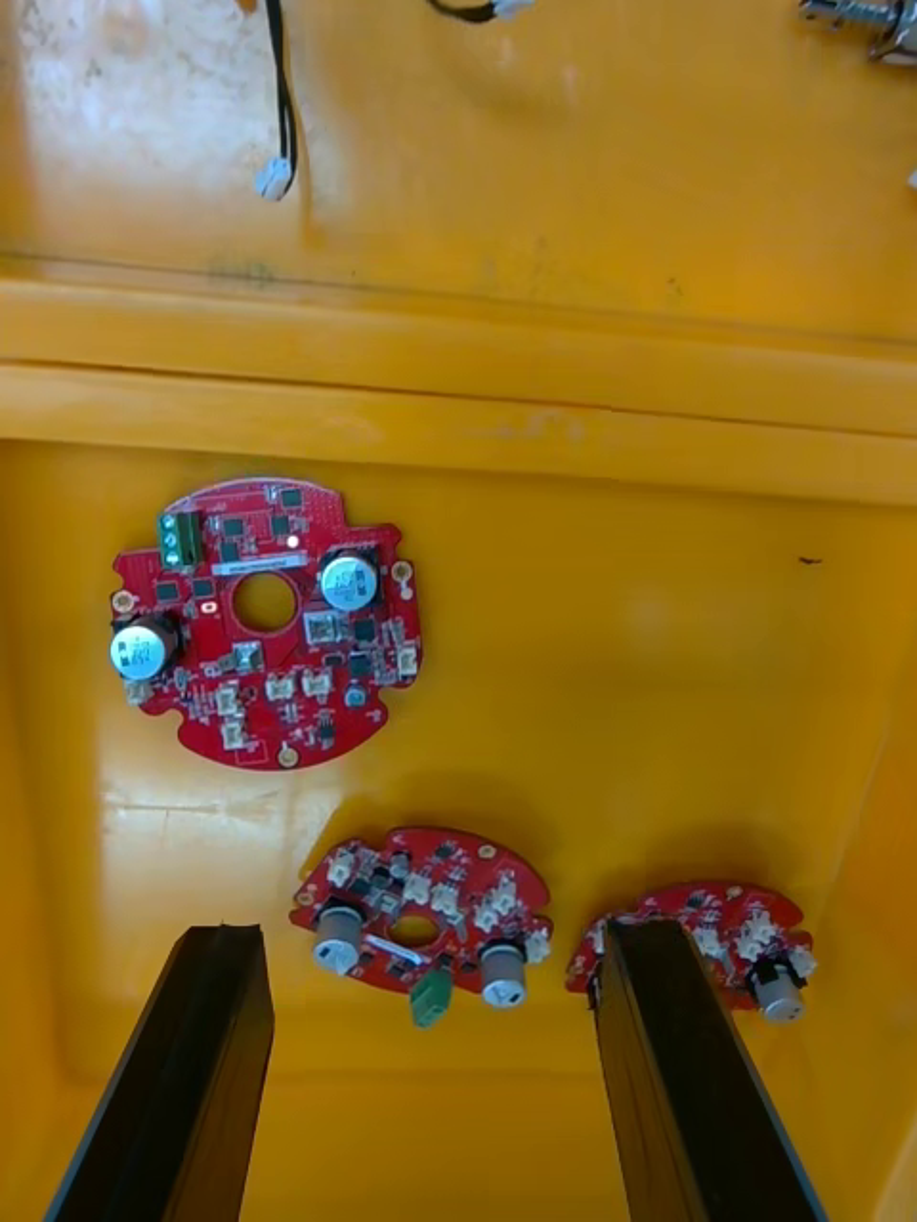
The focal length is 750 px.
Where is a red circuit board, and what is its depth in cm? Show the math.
Position in the image: (297, 694)
Edge pixels: (250, 479), (282, 766)
Size in pixels = √((282 - 250)² + (766 - 479)²) = 289 px
Real size ≈ 9.1 cm
Distance from the camera = focal length · real size / size in pixels = 750 · 9.1 / 289 = 23.6 cm
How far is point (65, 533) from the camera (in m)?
0.224
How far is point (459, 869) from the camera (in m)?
0.261
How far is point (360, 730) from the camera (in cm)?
23.8
